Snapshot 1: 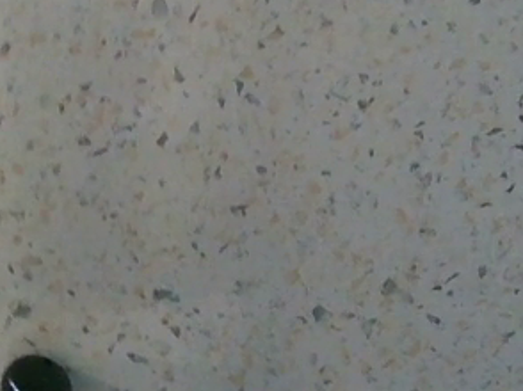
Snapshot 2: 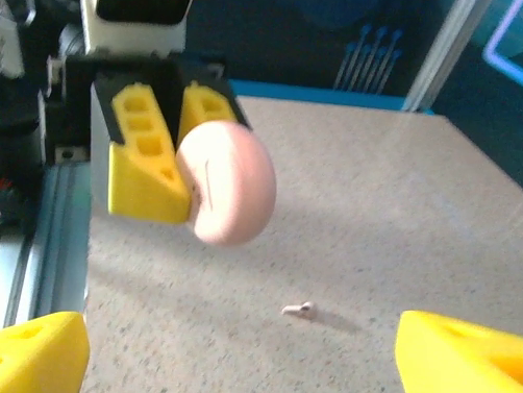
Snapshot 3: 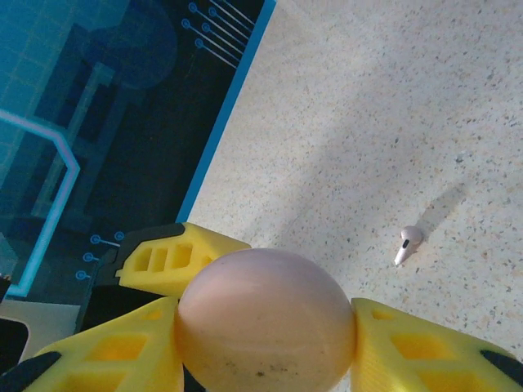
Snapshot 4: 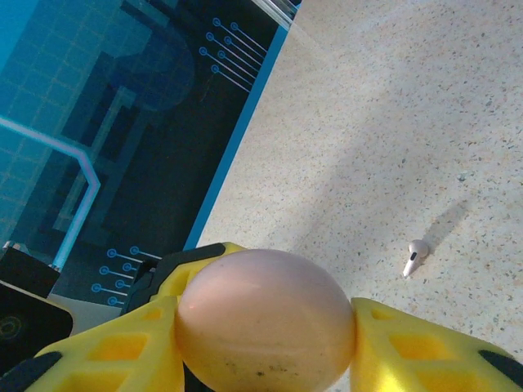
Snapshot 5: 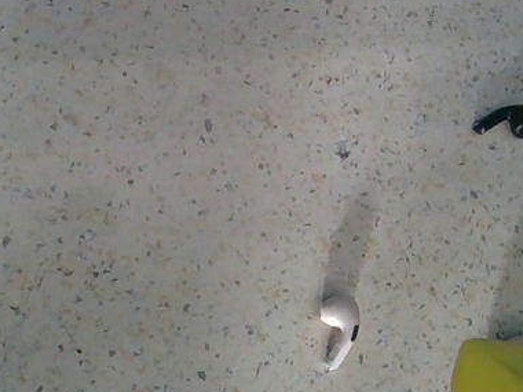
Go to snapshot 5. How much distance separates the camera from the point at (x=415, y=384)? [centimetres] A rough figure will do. The camera is 26 cm from the point at (x=415, y=384).
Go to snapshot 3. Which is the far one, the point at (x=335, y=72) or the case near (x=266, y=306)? I think the point at (x=335, y=72).
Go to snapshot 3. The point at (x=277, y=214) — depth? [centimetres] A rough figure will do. Its depth is about 41 cm.
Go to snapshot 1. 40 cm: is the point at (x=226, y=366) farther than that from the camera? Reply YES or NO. NO
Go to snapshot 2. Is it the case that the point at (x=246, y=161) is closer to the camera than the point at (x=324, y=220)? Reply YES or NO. YES
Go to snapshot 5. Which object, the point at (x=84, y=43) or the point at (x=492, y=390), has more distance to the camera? The point at (x=84, y=43), by depth.
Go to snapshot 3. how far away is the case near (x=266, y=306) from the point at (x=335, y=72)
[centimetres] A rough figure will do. Just about 40 cm.
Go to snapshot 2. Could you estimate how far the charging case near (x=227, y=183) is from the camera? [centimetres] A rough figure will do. Roughly 14 cm from the viewpoint.
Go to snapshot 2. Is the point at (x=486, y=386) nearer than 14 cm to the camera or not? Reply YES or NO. YES
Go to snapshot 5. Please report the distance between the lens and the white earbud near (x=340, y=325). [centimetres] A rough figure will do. 24 cm, roughly.
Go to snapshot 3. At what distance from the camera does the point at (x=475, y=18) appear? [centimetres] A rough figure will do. 28 cm from the camera.
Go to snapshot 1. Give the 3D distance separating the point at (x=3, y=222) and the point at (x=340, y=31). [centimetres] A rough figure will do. Estimated: 8 cm.
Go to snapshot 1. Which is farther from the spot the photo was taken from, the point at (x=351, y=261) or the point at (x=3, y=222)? Farther: the point at (x=351, y=261)
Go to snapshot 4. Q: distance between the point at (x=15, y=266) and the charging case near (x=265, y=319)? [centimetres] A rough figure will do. The distance is about 11 cm.
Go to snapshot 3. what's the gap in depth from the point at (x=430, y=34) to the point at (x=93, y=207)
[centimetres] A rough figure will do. About 29 cm further away.
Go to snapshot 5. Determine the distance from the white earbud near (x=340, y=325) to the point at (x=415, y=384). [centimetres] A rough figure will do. Close to 5 cm.
